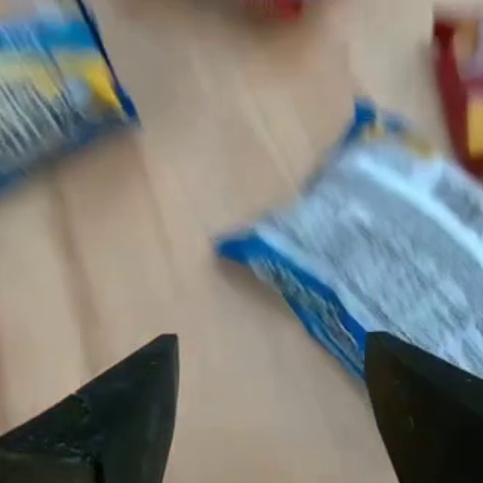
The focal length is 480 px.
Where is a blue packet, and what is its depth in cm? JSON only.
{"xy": [397, 254], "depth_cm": 20.2}
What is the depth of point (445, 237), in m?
0.201
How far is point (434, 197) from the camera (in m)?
0.207
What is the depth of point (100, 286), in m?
0.237
